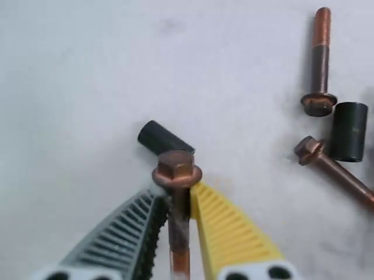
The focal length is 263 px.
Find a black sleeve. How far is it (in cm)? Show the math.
Pixel: (164, 138)
Edges: (158, 155), (172, 133)
Apparent span = √((172 − 158)² + (155 − 133)²) = 26 px
True span ≈ 1.7 cm
Depth = focal length × true span ÷ apparent span = 263 × 1.7 ÷ 26 = 17.2 cm
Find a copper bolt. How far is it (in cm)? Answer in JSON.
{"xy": [177, 170], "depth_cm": 10.8}
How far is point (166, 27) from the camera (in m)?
0.206
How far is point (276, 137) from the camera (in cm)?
18.0
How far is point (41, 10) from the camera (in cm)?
22.1
